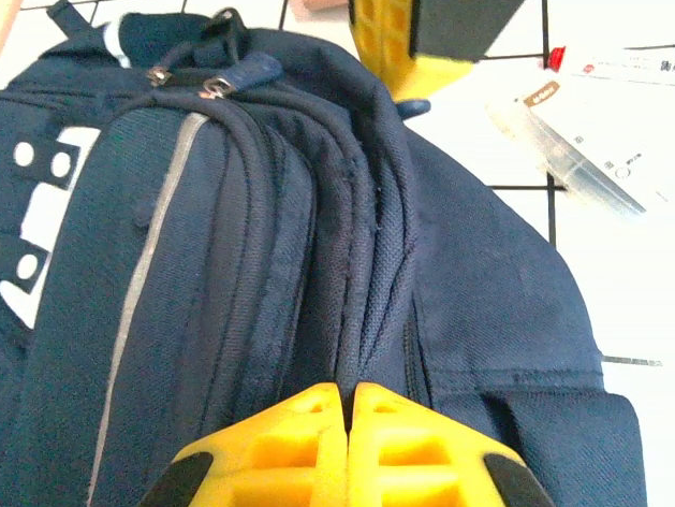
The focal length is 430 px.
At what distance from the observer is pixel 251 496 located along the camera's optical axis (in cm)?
5.9

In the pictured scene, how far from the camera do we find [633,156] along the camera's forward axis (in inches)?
9.26

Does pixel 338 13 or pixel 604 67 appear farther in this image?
pixel 338 13

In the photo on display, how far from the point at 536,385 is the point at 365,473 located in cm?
6.9

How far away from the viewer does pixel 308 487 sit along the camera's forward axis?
0.058 metres

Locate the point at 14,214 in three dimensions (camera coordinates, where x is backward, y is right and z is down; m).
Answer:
(-0.244, -0.188, -0.023)

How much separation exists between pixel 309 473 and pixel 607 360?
0.222 metres

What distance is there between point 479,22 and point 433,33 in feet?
0.069

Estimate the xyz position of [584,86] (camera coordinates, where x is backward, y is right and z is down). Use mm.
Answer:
(-274, 160, -108)

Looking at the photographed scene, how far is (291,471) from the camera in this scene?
6.0cm

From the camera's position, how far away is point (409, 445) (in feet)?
0.236

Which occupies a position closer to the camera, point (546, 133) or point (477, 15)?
point (477, 15)

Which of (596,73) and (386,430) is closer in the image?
(386,430)

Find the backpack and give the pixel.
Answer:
(264, 243)

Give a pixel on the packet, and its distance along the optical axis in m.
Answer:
(596, 146), 0.242 m

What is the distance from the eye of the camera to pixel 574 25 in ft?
0.948

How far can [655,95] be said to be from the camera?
262mm

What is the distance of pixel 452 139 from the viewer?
0.283 metres

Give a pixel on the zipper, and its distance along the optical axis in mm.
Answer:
[349, 399], 89 mm

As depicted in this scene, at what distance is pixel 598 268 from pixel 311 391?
0.708 feet
